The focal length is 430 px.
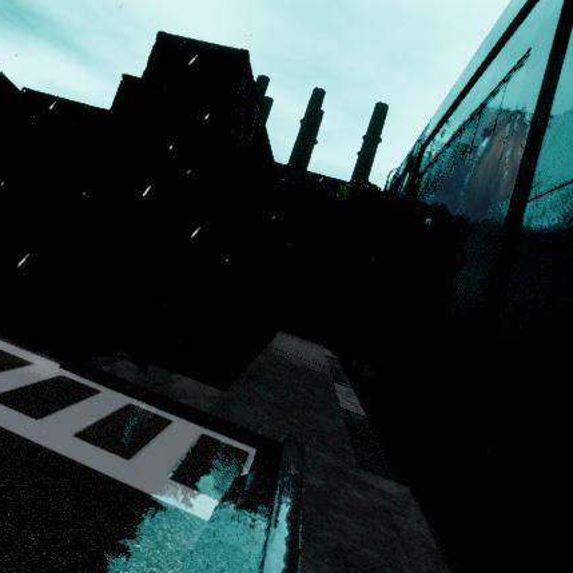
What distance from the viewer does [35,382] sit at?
6.91 metres

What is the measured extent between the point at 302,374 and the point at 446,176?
7.83m

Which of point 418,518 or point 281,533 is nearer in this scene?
point 281,533

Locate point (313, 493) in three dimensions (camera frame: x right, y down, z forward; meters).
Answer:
(0.30, 2.72, 6.22)

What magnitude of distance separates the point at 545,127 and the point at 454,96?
7857 mm

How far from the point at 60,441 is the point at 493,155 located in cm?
931

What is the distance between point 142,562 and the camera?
13.4 feet

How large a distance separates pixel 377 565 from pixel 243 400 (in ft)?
15.8

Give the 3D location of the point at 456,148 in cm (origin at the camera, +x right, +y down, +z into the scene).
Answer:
(505, -424, 1314)

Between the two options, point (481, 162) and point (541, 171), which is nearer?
point (541, 171)

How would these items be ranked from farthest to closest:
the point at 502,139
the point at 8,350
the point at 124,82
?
the point at 124,82 > the point at 502,139 > the point at 8,350

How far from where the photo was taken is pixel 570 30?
6.97 metres

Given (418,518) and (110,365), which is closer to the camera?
(418,518)

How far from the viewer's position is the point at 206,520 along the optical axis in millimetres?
5121

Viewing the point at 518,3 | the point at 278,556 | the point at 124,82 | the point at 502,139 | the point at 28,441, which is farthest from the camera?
the point at 124,82

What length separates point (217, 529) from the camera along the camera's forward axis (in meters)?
4.95

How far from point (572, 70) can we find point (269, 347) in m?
14.5

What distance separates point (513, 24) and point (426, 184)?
258 inches

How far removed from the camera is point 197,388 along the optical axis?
909 centimetres

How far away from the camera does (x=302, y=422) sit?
944 cm

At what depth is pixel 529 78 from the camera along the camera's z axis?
762cm

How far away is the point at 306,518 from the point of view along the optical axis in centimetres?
547

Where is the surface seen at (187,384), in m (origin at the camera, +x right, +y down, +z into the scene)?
(-2.13, 1.99, 9.12)
